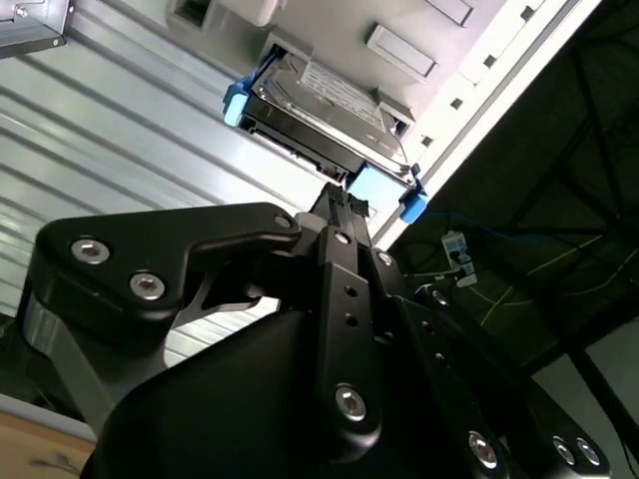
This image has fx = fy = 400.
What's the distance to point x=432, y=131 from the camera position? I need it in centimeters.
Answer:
35.1 cm
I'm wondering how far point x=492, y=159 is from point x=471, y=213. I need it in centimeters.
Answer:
19.0 cm
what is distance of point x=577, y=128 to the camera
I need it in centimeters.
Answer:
113.2 cm
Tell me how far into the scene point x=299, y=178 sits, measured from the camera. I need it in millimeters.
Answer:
382 mm
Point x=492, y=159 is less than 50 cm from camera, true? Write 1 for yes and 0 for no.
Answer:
0
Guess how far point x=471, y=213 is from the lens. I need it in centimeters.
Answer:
130.2 cm
